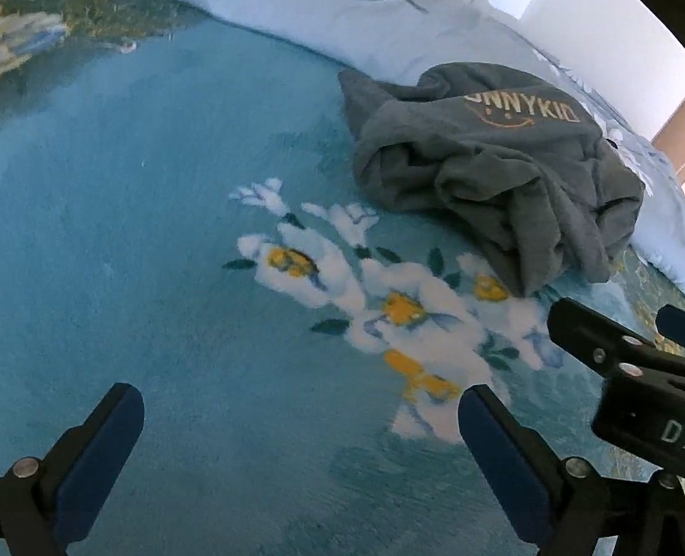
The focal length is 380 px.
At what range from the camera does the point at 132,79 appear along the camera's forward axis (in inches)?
9.19

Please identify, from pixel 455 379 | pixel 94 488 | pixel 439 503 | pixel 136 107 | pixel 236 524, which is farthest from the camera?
pixel 136 107

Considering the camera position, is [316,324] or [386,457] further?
[316,324]

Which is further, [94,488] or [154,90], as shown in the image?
[154,90]

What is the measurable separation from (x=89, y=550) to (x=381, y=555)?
0.115m

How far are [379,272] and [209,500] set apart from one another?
0.146 metres

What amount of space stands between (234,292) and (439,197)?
14.4cm

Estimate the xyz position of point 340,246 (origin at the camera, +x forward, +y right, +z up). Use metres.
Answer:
(0.212, -0.001, 0.018)

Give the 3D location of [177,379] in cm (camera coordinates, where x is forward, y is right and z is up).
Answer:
(13.8, -6.6, -4.1)

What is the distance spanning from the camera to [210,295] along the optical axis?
0.543 ft

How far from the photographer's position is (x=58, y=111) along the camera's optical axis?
189 millimetres

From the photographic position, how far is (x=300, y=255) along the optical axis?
0.199m

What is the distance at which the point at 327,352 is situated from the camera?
6.80 inches

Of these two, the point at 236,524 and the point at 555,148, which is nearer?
the point at 236,524

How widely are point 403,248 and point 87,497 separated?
20.6 cm

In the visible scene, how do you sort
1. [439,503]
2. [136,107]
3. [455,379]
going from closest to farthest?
[439,503]
[455,379]
[136,107]

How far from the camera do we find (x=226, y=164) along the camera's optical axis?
21.6 centimetres

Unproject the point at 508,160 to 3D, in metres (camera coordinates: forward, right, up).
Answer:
(0.223, 0.111, 0.076)

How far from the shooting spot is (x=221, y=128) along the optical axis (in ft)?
0.769

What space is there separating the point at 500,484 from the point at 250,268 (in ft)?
0.478

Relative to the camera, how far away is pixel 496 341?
8.44 inches

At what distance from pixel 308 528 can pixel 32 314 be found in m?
0.147

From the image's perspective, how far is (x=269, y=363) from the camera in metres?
0.159
